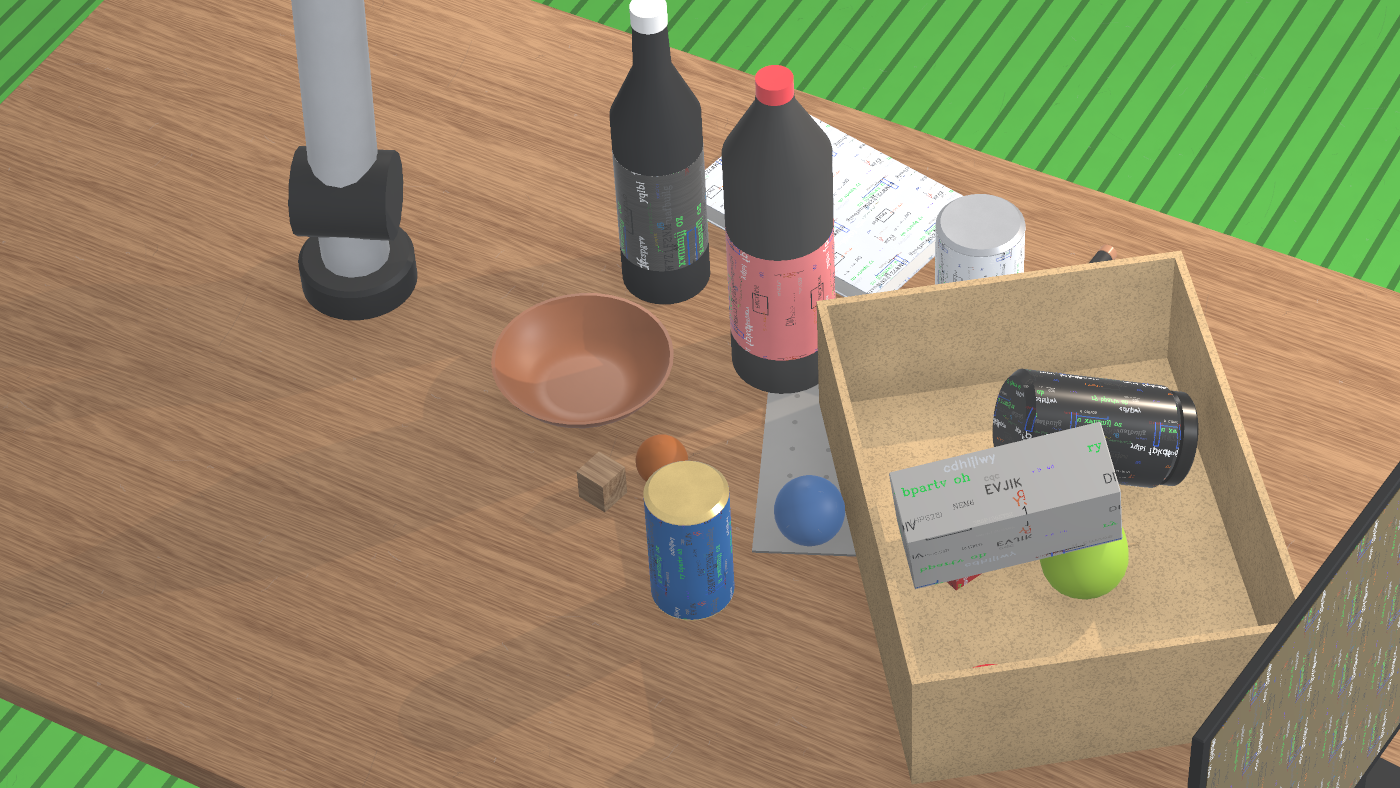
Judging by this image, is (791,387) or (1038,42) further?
(1038,42)

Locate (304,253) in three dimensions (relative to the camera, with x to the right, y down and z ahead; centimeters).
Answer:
(-33.9, -12.0, 303.4)

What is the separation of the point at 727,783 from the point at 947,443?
1.254ft

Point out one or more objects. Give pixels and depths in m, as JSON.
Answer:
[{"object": "bottle", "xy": [659, 169], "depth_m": 2.908}, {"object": "ball", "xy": [809, 510], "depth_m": 2.785}]

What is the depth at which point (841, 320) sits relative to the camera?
9.370 feet

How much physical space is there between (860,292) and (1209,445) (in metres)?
0.34

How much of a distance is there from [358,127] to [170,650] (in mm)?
462

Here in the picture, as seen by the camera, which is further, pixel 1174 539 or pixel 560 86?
pixel 560 86

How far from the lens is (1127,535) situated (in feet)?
9.24

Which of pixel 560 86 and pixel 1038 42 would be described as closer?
pixel 560 86

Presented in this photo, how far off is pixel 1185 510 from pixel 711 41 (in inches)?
75.03

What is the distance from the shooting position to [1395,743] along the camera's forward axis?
105.12 inches

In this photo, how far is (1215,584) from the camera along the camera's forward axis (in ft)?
9.11

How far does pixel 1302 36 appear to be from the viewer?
15.008 ft

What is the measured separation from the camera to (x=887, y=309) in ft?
9.37

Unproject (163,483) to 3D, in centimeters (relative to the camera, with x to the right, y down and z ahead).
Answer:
(-44.0, 7.3, 290.5)

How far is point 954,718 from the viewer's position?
260.9cm

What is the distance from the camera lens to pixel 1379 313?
298.0cm
